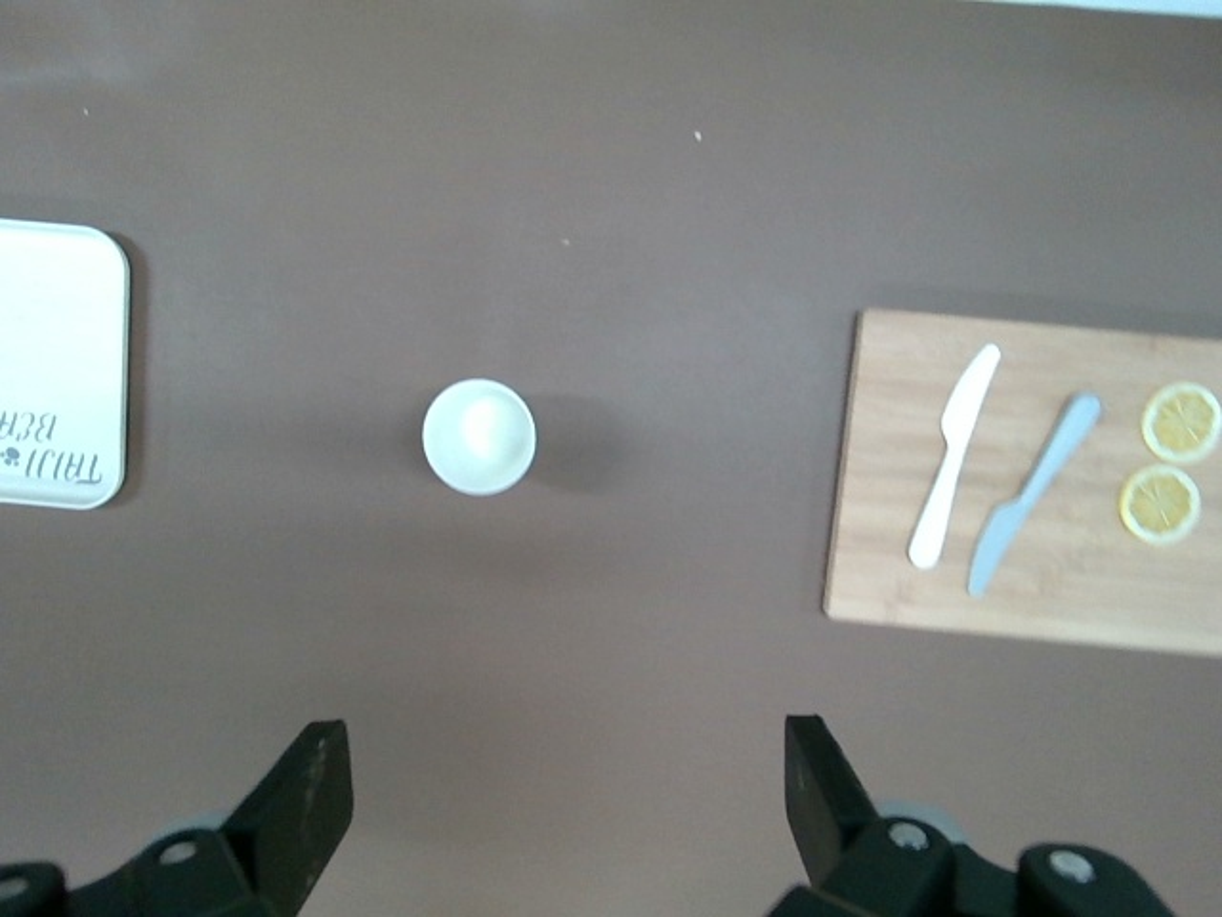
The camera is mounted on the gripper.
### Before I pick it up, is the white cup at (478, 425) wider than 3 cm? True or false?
true

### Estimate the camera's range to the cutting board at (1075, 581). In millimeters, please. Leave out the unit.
560

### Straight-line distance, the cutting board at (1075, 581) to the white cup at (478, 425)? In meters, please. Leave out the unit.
0.467

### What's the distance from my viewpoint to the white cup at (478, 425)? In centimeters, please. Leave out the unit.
53.6

